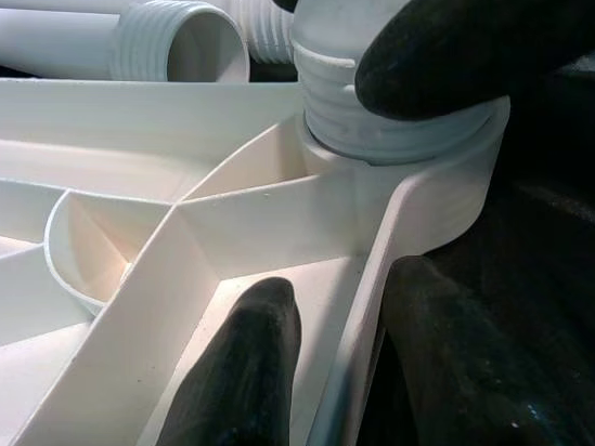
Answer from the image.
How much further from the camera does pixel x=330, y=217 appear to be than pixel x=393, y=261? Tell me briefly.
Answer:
Depth difference is 2.6cm.
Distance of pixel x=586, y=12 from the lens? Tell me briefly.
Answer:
6.4cm.
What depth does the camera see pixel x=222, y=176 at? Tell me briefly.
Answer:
Somewhere near 14.4cm.
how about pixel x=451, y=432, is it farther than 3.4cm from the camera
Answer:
Yes
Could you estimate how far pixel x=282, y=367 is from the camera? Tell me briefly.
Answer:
Pixel x=282, y=367 sits about 7.0cm away.
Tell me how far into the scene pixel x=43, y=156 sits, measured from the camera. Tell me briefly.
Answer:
About 22.6cm.
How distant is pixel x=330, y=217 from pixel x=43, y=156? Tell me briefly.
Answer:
I get 17.4cm.
